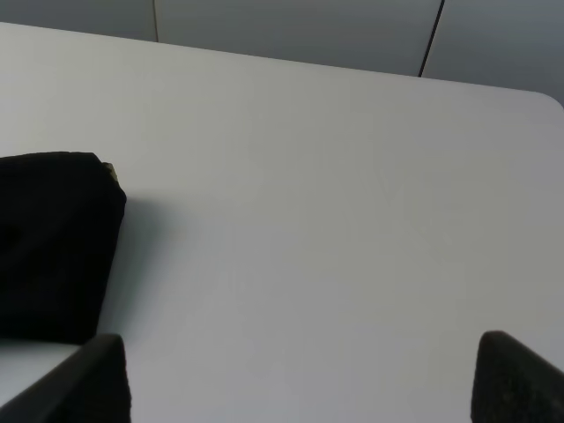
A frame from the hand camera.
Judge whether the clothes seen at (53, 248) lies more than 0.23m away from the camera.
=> Yes.
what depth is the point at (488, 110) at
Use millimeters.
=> 633mm.
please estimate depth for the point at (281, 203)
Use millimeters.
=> Its depth is about 498mm.
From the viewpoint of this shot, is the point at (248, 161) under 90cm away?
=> Yes.
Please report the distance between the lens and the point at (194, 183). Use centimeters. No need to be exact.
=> It's roughly 50cm from the lens.
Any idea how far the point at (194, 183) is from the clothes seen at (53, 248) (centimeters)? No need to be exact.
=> Roughly 16cm in a straight line.
